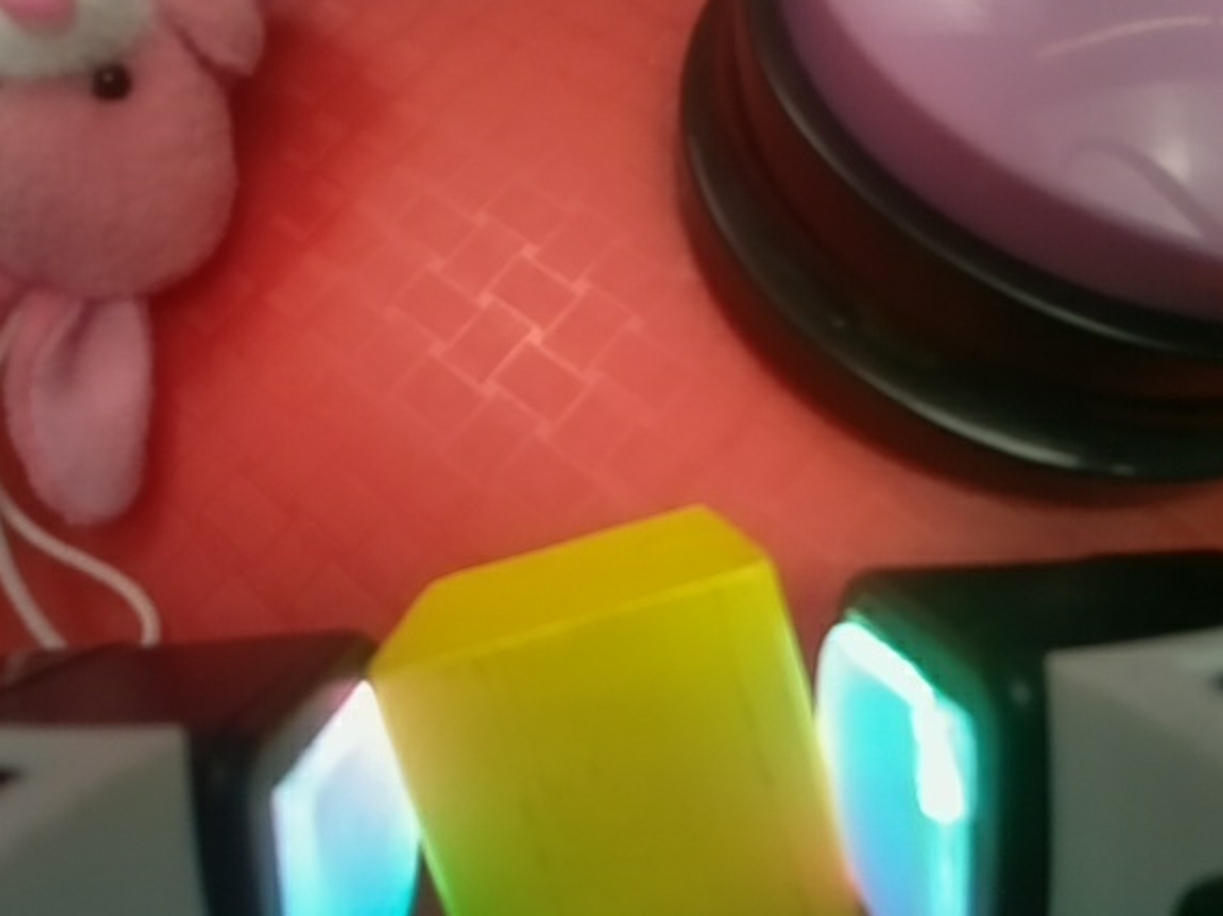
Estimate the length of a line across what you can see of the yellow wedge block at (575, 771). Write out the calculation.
Real size ≈ 2.7 cm
Edge pixels: (418, 815), (809, 706)
Size in the image = √((809 - 418)² + (815 - 706)²) = 406 px
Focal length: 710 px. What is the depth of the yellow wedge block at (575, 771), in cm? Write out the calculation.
Distance = focal length × real size / size in the image = 710 × 2.7 / 406 = 4.7 cm
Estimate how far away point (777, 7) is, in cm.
6.5
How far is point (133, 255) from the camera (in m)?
0.075
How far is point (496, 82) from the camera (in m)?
0.096
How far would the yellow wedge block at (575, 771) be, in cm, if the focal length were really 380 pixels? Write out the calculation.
Distance = focal length × real size / size in the image = 380 × 2.7 / 406 = 2.5 cm
